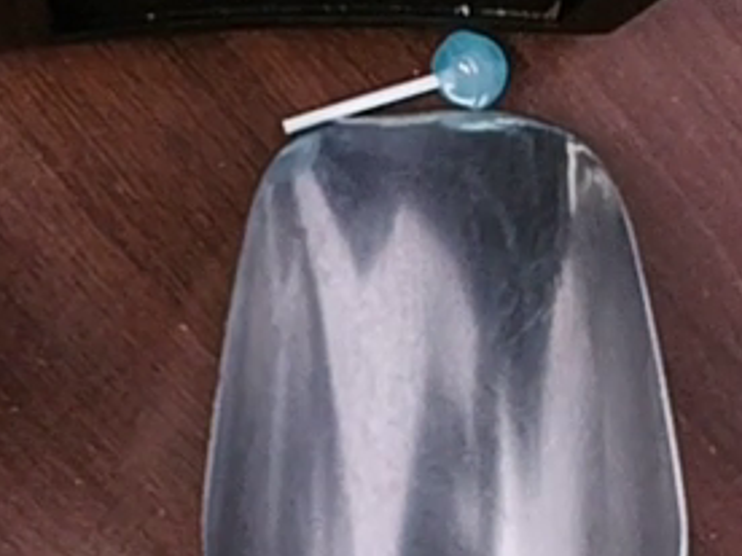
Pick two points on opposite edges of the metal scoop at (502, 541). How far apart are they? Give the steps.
Real size ≈ 5.8 cm
Edge pixels: (205, 541), (684, 541)
Size in the image = 684 - 205 = 479 px
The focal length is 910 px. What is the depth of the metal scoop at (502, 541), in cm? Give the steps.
Depth = focal length * real size / size in the image = 910 * 5.8 / 479 = 11.0 cm
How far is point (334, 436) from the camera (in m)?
0.123
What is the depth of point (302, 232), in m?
0.136
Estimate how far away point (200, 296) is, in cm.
15.4
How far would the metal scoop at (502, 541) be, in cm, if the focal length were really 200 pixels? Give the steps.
Depth = focal length * real size / size in the image = 200 * 5.8 / 479 = 2.4 cm
